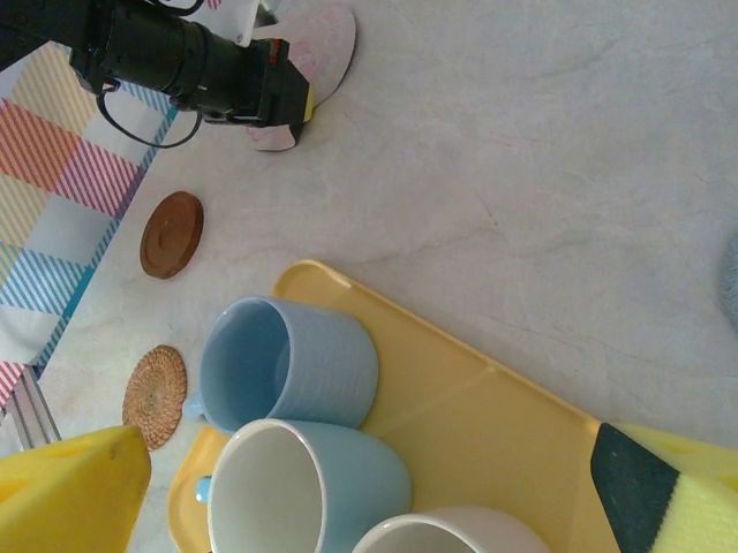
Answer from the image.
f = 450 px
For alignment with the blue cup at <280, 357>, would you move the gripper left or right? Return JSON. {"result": "left"}
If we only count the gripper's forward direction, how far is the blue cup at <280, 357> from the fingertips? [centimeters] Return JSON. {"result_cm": 23.9}
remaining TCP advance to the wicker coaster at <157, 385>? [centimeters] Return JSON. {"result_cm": 30.6}
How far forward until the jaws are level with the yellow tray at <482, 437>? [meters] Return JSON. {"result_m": 0.135}
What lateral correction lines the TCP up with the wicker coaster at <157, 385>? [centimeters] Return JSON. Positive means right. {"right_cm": -22.0}
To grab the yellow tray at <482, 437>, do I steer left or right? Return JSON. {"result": "right"}
